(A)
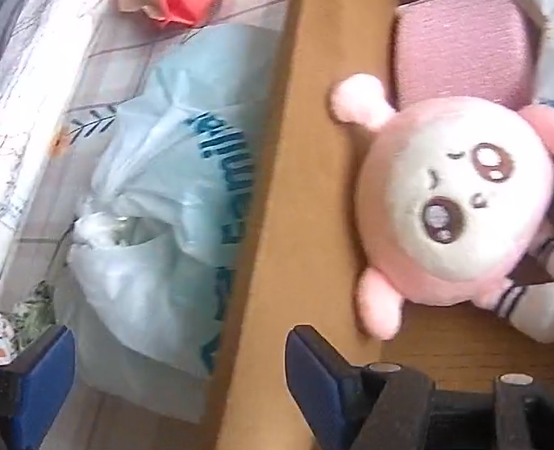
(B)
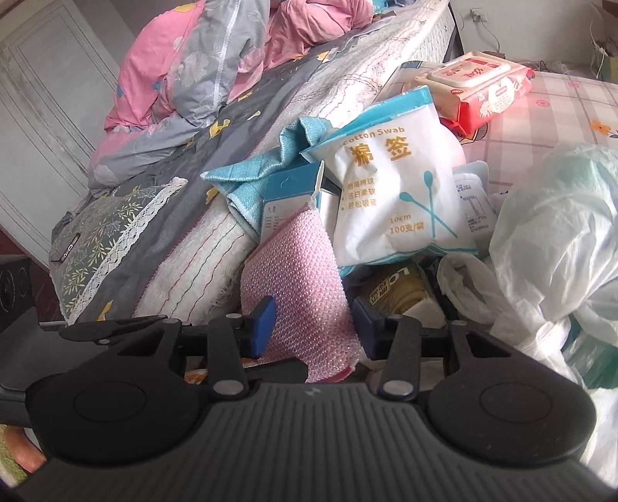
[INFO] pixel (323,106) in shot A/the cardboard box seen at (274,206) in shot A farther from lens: Pixel (323,106) in shot A
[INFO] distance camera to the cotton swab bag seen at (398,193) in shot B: 17.9 centimetres
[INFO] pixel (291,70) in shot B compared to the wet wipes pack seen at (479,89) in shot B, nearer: The wet wipes pack seen at (479,89) in shot B
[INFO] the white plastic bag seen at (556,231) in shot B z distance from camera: 9.0 centimetres
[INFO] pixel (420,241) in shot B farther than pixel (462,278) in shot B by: 2.5 centimetres
